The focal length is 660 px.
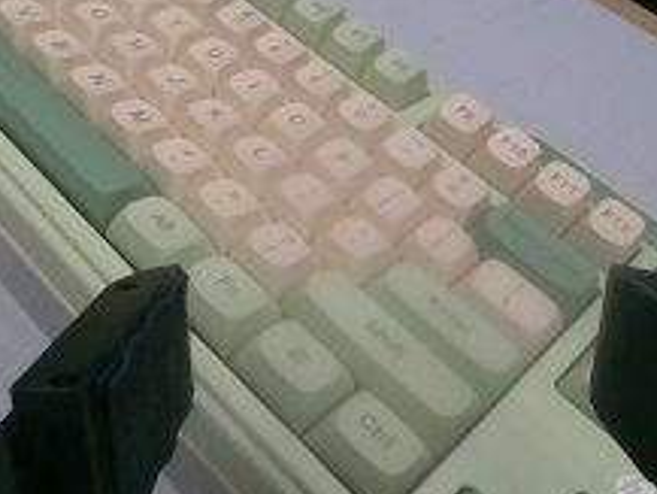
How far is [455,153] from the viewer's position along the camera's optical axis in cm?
20.6

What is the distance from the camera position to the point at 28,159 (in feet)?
0.57

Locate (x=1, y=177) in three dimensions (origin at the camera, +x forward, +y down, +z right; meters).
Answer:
(0.170, -0.017, -0.083)

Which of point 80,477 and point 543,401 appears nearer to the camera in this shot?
point 80,477

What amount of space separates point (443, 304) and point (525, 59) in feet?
0.72

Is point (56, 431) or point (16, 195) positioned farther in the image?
point (16, 195)

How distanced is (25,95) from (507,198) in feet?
0.45

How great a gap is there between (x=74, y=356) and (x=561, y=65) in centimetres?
32.5

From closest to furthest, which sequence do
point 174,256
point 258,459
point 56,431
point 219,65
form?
point 56,431
point 258,459
point 174,256
point 219,65

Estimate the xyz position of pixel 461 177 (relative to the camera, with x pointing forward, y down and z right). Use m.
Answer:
(0.191, -0.020, 0.039)

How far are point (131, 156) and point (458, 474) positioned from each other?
0.11m

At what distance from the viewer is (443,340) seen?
0.15 metres

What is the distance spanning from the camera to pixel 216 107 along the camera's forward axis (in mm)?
193

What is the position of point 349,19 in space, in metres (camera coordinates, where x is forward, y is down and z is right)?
(0.231, -0.077, 0.007)

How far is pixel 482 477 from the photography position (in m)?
0.14

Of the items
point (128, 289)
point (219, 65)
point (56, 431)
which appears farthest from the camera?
point (219, 65)

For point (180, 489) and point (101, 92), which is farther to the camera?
point (101, 92)

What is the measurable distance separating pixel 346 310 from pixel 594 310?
0.07 metres

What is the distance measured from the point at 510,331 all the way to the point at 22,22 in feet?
0.54

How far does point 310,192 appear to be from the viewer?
17.7cm

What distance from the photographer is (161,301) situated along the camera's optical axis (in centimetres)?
8.9

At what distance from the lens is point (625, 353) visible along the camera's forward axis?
0.09 meters

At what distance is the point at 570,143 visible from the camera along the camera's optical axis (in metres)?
0.29
